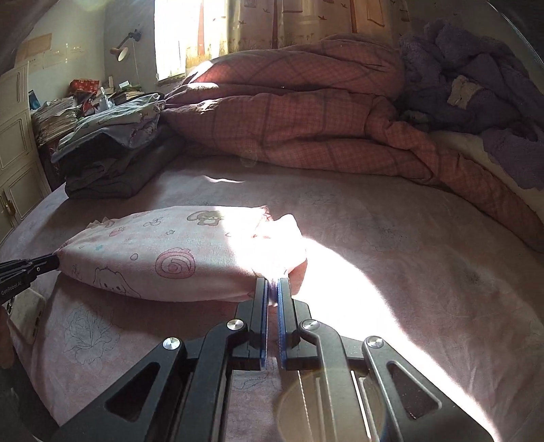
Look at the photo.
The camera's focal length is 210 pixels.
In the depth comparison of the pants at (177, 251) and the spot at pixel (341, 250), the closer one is the pants at (177, 251).
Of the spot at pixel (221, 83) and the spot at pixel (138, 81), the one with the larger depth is the spot at pixel (138, 81).
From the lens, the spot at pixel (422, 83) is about 287 mm away.
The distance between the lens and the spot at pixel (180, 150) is 476 mm.
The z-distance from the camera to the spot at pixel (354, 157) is 341 mm.
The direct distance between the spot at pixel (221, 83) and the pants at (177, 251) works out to 490 mm.
